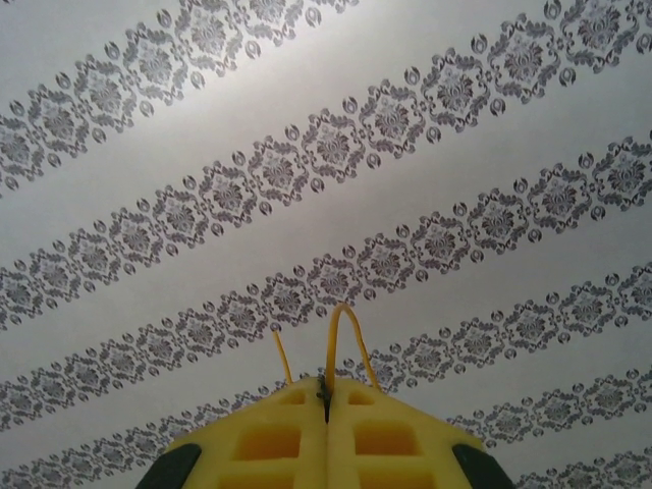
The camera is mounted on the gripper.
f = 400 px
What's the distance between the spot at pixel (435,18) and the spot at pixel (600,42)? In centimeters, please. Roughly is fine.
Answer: Roughly 14 cm.
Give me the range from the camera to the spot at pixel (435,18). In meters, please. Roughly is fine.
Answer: The depth is 0.33 m.
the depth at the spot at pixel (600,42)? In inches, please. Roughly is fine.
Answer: The depth is 13 in.
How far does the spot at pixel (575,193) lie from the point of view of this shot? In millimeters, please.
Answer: Roughly 379 mm from the viewpoint.
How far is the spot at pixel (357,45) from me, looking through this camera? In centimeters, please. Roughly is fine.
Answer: It's 34 cm away.
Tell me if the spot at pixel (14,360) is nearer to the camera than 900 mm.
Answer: Yes.
